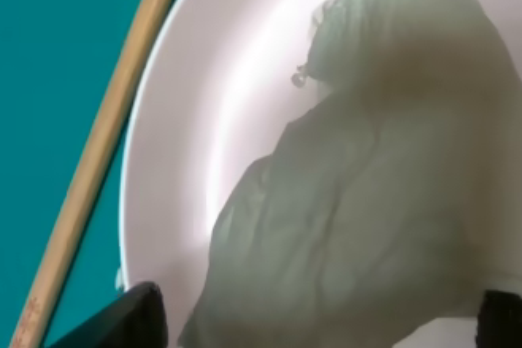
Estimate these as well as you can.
So in this frame, is the gripper off to the right or the left of the pale crumpled leaf-like scrap?
Left.

In which vertical direction, as seen in the image, should the gripper move to get closer to the pale crumpled leaf-like scrap?
Up.

